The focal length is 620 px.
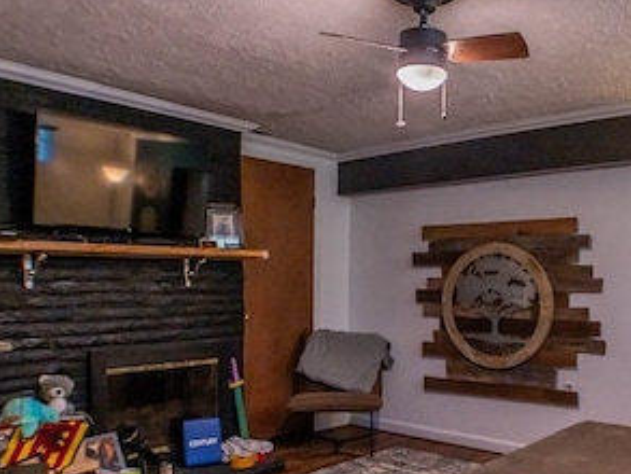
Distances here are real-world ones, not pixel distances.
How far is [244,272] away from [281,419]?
1.22m

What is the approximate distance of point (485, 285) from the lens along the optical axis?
4554mm

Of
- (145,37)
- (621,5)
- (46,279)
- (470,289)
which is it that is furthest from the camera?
(470,289)

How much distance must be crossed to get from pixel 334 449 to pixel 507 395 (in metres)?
1.36

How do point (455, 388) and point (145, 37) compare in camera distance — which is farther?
point (455, 388)

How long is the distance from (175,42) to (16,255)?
1.47m

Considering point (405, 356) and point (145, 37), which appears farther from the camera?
point (405, 356)

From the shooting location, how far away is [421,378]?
497cm

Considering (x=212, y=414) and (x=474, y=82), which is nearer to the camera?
(x=474, y=82)

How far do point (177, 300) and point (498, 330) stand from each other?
2.26 metres

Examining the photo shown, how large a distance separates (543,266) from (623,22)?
203cm

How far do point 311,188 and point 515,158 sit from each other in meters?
1.79

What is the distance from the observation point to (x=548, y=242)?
4.23 m

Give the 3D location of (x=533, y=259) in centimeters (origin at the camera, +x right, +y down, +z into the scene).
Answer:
(157, 16, 429)

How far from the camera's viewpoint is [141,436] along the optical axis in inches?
156

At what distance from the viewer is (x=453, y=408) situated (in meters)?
4.72

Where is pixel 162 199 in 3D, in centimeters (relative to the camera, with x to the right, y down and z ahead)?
(-88, -20, 406)

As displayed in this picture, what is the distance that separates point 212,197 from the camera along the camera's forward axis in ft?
14.7

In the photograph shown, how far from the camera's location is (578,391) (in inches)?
157

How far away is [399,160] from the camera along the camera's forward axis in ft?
16.6

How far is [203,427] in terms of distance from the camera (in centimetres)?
409

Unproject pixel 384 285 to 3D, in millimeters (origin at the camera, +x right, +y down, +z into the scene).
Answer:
(616, 427, 5329)

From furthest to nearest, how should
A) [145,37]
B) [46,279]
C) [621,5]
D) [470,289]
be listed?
[470,289], [46,279], [145,37], [621,5]
